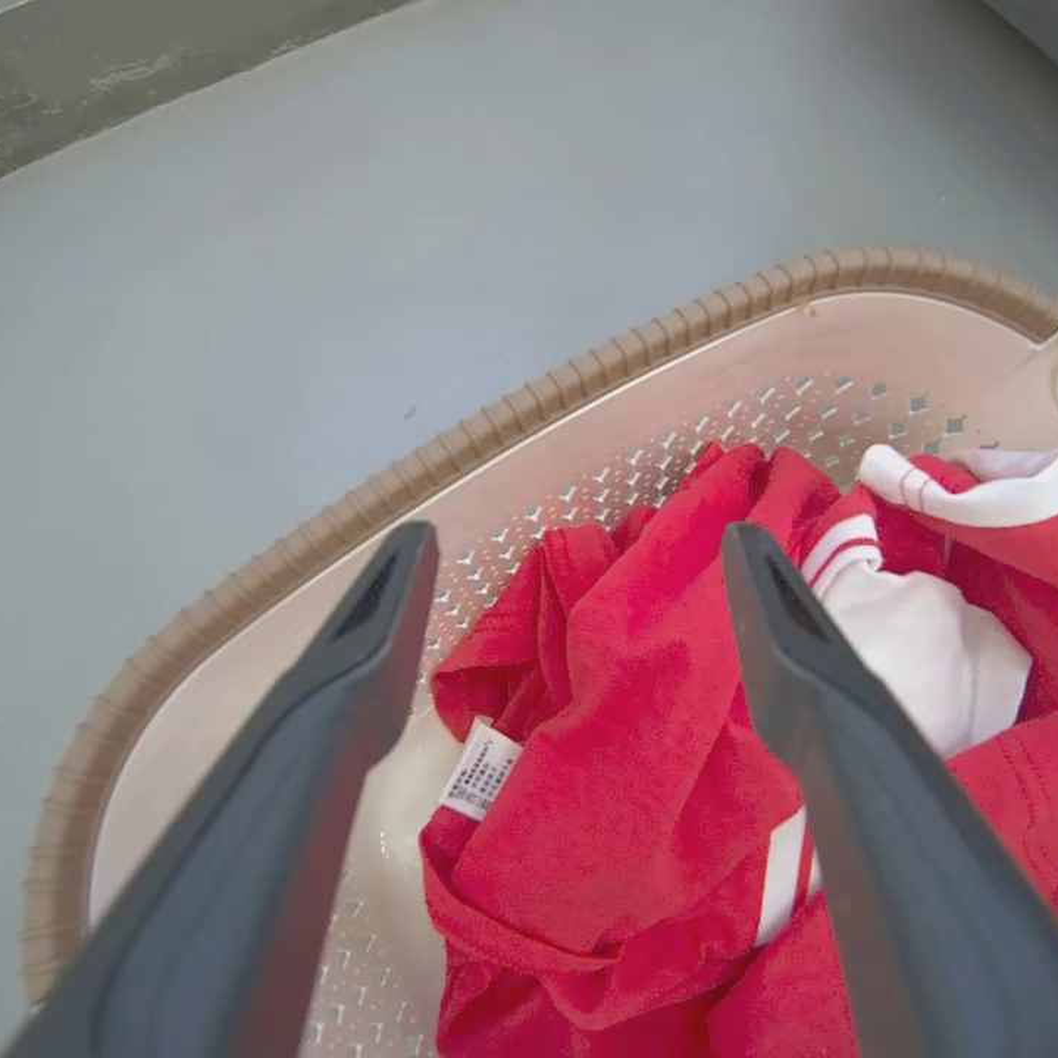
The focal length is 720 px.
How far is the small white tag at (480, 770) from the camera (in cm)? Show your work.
Real size ≈ 2.6 cm
Edge pixels: (460, 813), (500, 732)
Size in the image = √((500 - 460)² + (813 - 732)²) = 90 px
Depth = focal length · real size / size in the image = 720 · 2.6 / 90 = 20.8 cm
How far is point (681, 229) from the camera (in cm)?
37.8
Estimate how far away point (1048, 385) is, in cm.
19.2
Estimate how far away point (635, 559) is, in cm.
19.5
